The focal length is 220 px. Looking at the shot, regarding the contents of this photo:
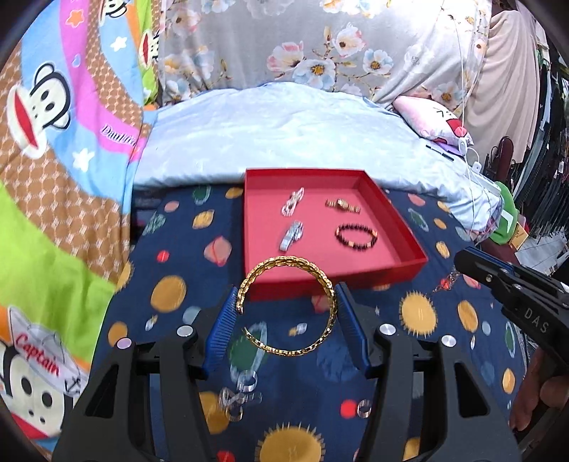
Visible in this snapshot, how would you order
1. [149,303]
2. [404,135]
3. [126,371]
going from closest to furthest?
[126,371], [149,303], [404,135]

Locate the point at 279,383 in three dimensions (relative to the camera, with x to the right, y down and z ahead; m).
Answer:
(-0.005, 0.157, 0.185)

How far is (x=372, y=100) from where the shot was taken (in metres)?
0.980

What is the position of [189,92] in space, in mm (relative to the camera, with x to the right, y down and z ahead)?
(-504, -731, 903)

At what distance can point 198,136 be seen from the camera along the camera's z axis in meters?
0.507

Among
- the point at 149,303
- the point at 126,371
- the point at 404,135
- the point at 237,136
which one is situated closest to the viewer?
the point at 126,371

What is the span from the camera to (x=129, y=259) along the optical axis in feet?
0.916

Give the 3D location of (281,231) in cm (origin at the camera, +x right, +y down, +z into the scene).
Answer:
(-0.4, 0.0, 34.2)

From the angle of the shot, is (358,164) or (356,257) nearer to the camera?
(356,257)

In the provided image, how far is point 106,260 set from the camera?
28.0 centimetres

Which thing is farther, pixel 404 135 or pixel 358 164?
pixel 404 135

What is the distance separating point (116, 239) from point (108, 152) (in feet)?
0.770

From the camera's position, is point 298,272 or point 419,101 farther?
point 419,101

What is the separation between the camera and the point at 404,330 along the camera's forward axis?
0.228m

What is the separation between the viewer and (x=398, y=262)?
1.012 ft

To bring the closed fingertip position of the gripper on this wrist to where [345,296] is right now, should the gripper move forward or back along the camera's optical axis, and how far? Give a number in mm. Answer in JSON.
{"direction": "back", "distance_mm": 28}

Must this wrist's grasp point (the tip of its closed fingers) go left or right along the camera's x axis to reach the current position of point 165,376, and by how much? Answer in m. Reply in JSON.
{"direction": "left", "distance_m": 0.038}

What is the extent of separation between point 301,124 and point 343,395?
2.234 feet

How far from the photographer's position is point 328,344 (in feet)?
0.718

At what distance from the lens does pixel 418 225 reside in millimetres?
379

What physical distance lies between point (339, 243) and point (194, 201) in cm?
27.2

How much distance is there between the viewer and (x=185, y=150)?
17.66 inches

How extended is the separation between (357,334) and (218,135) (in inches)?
22.22

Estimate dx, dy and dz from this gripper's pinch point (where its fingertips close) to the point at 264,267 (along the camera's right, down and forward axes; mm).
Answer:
(-12, -12, 1)

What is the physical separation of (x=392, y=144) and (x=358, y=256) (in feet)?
1.688

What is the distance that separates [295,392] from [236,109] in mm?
860

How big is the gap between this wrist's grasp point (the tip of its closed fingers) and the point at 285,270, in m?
0.159
